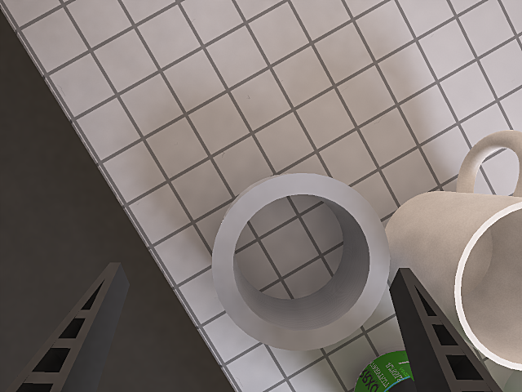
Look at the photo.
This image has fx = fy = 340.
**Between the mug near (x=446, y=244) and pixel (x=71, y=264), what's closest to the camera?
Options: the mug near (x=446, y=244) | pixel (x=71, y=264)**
the mug near (x=446, y=244)

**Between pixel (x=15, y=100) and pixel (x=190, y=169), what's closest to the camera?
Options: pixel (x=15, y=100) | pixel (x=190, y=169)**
pixel (x=190, y=169)

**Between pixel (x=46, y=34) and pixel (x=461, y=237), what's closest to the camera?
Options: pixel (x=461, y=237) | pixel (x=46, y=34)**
pixel (x=461, y=237)

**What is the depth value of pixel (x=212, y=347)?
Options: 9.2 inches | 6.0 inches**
9.2 inches

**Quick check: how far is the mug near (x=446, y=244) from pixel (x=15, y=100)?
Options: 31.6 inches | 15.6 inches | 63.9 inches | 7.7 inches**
15.6 inches

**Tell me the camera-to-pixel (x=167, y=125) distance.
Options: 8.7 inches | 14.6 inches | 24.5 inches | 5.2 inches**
8.7 inches

